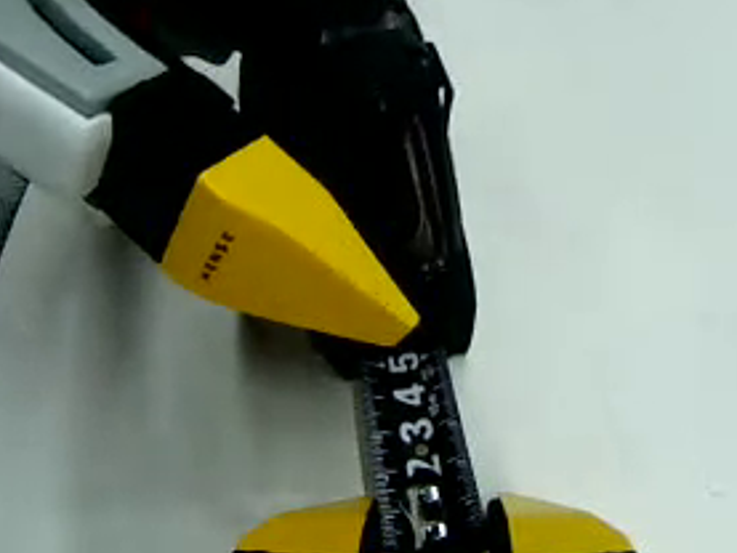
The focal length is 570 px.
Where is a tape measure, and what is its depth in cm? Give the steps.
Pixel: (416, 466)
Edge pixels: (364, 470), (468, 444)
Size in pixels = √((468 - 364)² + (470 - 444)²) = 107 px
Actual size ≈ 2.3 cm
Distance = focal length × actual size / size in pixels = 570 × 2.3 / 107 = 12.3 cm
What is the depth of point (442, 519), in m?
0.109
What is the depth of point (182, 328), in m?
0.169
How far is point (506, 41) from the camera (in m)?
0.255
